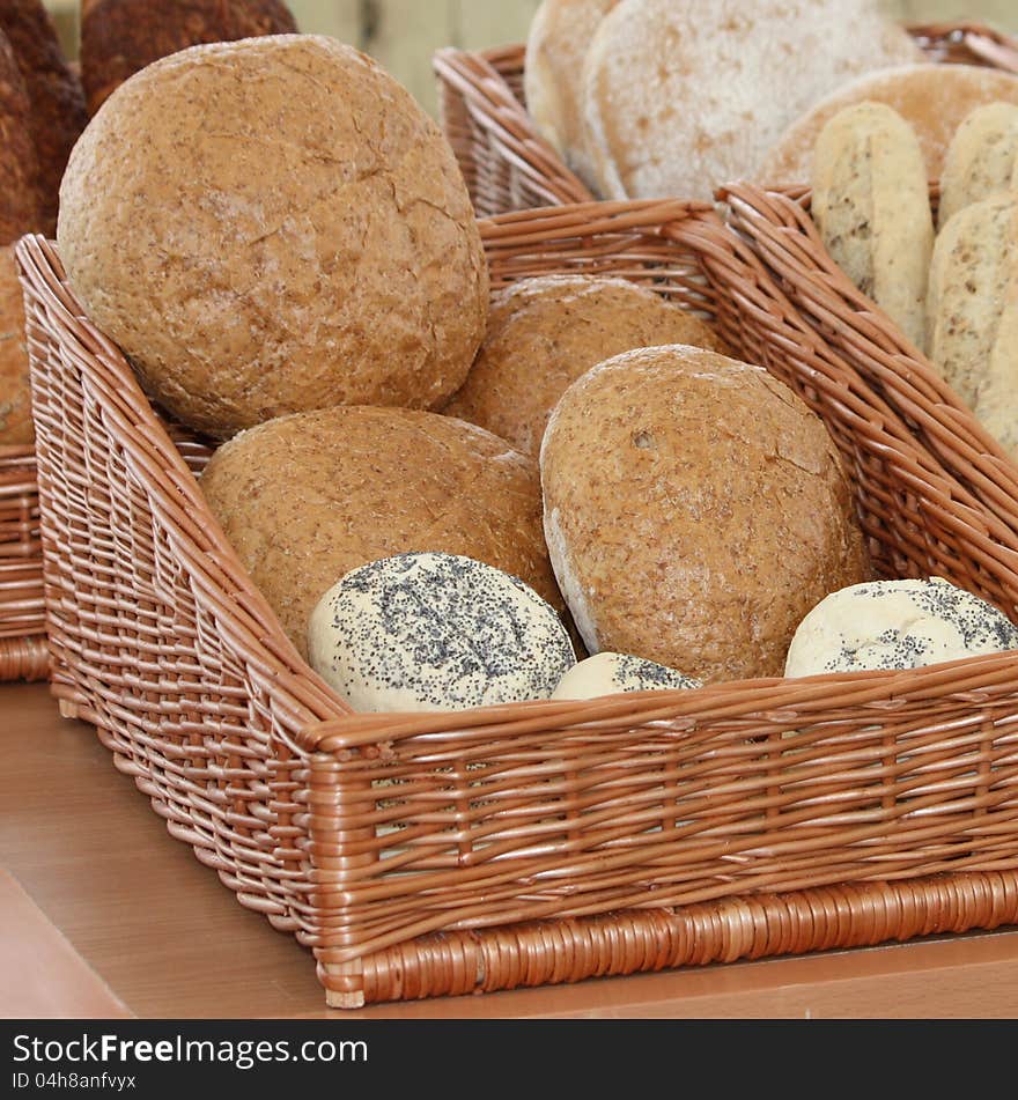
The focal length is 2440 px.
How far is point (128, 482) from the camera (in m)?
1.215
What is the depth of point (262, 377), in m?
1.312
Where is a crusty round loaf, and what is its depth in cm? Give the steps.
Pixel: (275, 236)
Edge pixels: (81, 139), (480, 333)
Span in the image = sqrt((480 - 81)**2 + (333 - 139)**2) = 444 px
True span ~ 23.7 cm
Depth = focal length * true span / span in the image = 2440 * 23.7 / 444 = 130.2 cm
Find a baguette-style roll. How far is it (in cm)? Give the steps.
Pixel: (877, 209)
Edge pixels: (854, 105), (919, 346)
Span in the image = sqrt((919 - 854)**2 + (346 - 105)**2) = 250 px
True span ~ 14.6 cm
Depth = focal length * true span / span in the image = 2440 * 14.6 / 250 = 142.5 cm
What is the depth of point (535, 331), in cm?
142.8
